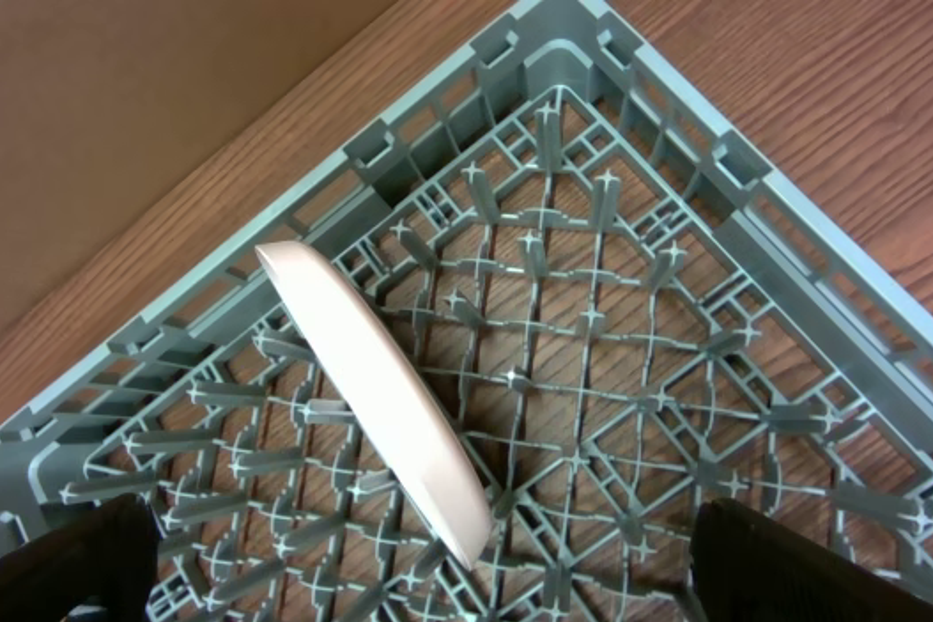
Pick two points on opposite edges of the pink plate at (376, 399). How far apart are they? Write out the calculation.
True size: about 14.7 cm
Edge pixels: (281, 242), (485, 542)
Size in pixels = sqrt((485 - 281)^2 + (542 - 242)^2) = 363 px
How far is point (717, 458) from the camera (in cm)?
33.4
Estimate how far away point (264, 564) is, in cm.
37.9
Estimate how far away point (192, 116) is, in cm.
43.2
